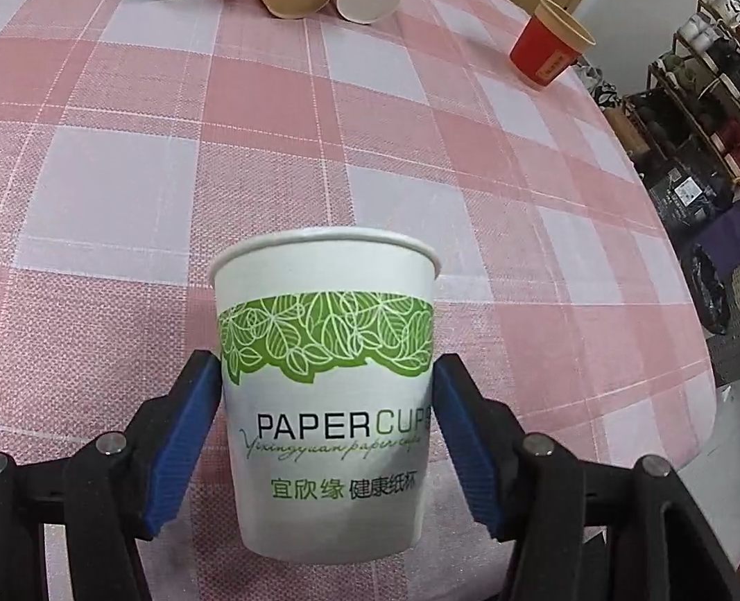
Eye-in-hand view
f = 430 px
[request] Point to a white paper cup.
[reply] 328,388
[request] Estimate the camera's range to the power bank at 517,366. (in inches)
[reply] I can't see the power bank here.
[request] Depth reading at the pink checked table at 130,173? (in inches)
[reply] The pink checked table at 130,173 appears at a camera distance of 7.0 in.
